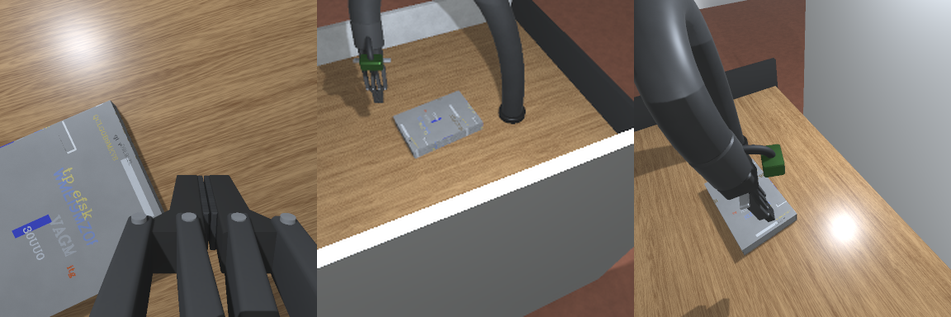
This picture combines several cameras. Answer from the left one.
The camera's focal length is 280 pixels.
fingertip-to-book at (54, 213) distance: 19.2 cm.
